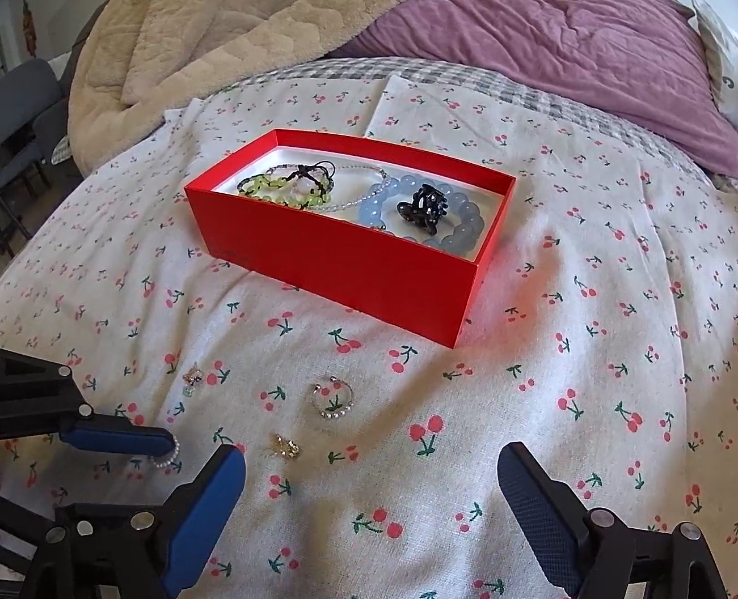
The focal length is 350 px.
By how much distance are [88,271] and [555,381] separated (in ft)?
1.120

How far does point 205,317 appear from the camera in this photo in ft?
0.598

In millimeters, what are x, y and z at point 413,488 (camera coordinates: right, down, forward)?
(17, 72, 119)

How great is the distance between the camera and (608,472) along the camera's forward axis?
11.6cm

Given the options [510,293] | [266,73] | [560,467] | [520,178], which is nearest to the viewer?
[560,467]

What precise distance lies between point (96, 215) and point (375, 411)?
0.399 meters

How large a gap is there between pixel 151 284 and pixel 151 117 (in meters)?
0.460

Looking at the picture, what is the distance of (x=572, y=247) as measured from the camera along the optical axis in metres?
0.208

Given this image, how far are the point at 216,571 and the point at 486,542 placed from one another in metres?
0.110

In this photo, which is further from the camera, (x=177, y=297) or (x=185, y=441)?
(x=177, y=297)

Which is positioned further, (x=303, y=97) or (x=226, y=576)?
(x=303, y=97)

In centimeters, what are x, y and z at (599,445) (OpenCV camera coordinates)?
(10.7, 6.3, 12.5)

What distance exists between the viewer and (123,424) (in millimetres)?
126

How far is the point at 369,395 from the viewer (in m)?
0.149

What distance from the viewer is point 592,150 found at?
0.279 meters

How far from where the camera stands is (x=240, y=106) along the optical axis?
1.304 feet

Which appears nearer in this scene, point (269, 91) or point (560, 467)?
point (560, 467)

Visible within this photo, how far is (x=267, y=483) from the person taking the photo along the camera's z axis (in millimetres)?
128

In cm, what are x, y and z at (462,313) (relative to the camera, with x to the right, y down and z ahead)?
(4.1, 0.6, 15.1)

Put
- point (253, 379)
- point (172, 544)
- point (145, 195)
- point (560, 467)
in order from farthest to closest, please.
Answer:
point (145, 195), point (253, 379), point (560, 467), point (172, 544)

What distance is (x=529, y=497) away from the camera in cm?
7.8

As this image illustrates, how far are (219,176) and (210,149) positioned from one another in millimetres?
138

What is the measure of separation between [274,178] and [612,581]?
0.838 feet
